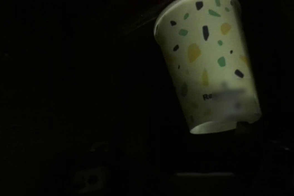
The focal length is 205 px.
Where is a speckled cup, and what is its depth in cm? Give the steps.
Position in the image: (204, 64)
Edge pixels: (169, 71), (247, 56)
Size in the image = √((247 − 169)² + (71 − 56)²) = 79 px
Real size ≈ 6.8 cm
Distance = focal length × real size / size in the image = 205 × 6.8 / 79 = 17.6 cm
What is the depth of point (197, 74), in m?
0.171
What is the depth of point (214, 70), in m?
0.166
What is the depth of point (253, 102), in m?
0.163
